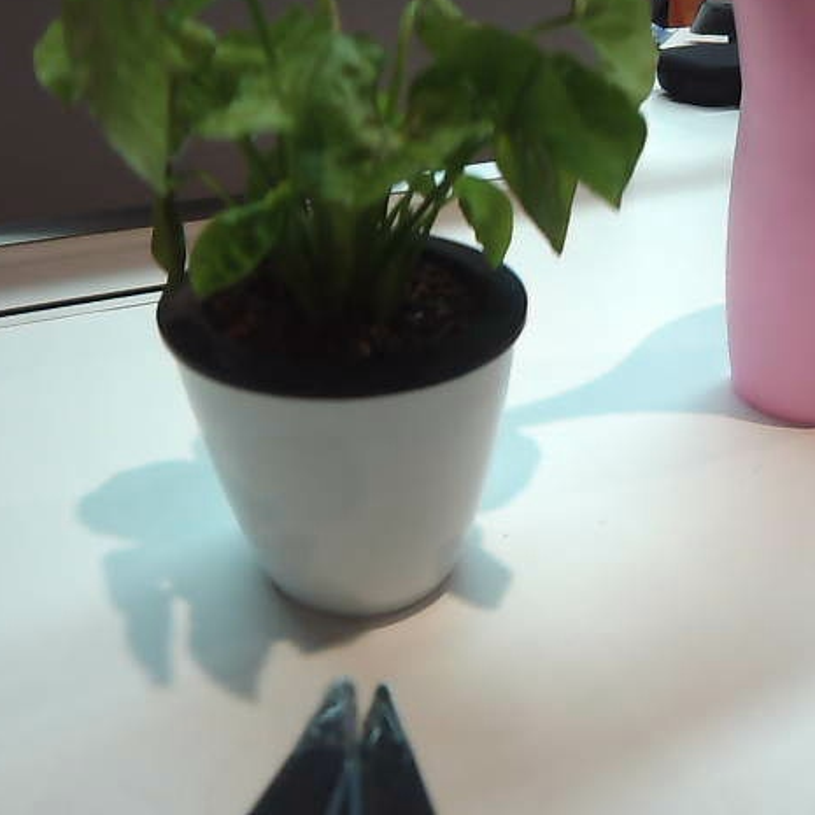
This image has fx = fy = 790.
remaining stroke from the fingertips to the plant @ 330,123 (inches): 6.1
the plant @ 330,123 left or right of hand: left
